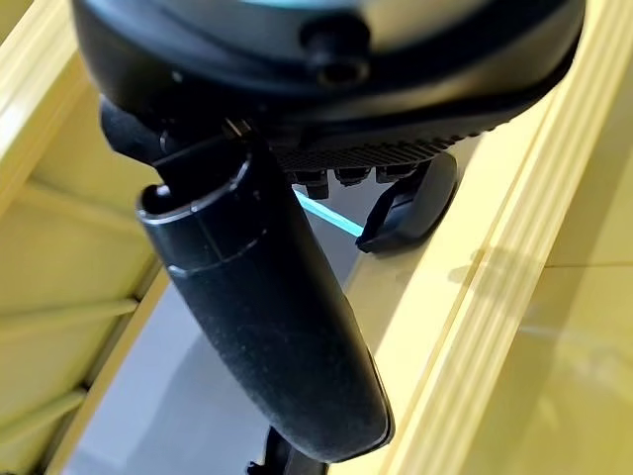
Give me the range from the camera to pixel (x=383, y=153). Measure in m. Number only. 0.075
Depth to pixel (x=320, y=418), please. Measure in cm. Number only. 8.2
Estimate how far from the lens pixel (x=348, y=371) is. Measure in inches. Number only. 3.2
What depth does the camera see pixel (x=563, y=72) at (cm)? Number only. 6.3
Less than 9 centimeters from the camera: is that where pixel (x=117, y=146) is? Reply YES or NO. YES.
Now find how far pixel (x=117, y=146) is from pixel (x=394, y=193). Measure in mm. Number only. 452
